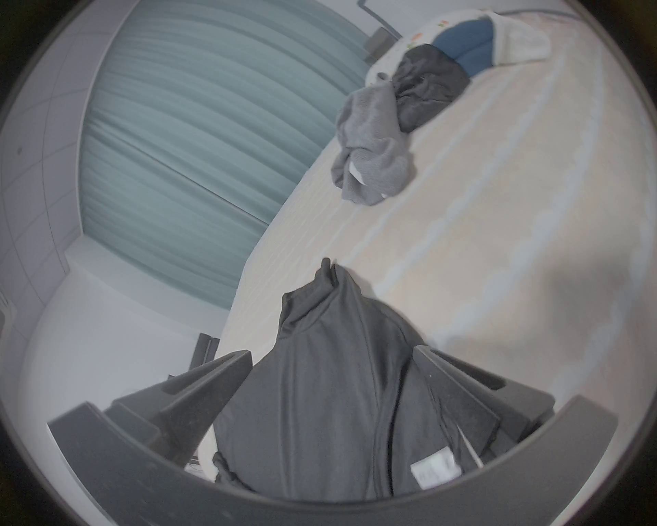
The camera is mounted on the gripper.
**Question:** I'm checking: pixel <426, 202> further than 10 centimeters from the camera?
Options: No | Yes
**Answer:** Yes

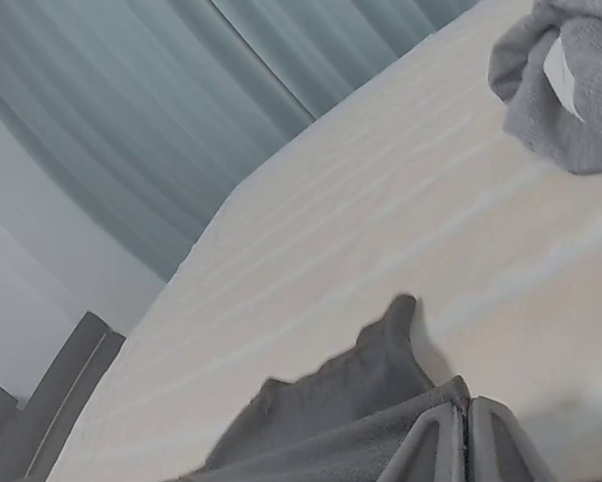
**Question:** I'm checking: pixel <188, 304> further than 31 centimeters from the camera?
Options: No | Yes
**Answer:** Yes

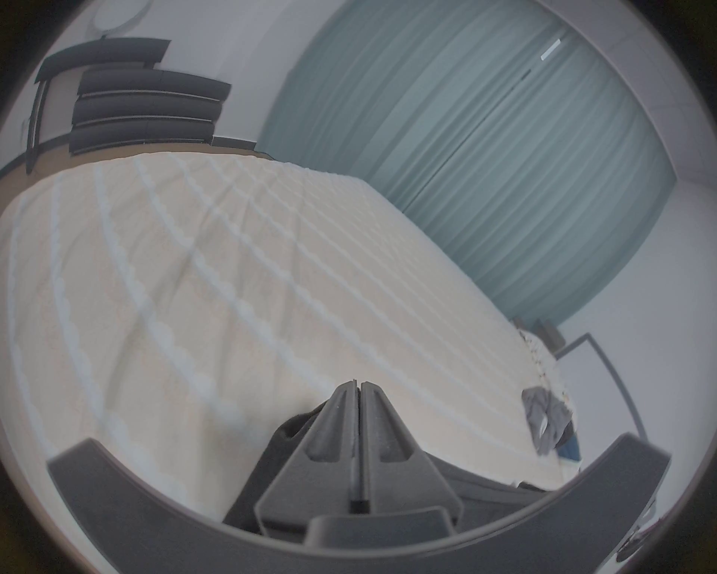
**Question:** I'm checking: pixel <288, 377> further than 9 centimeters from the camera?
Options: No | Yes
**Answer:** Yes

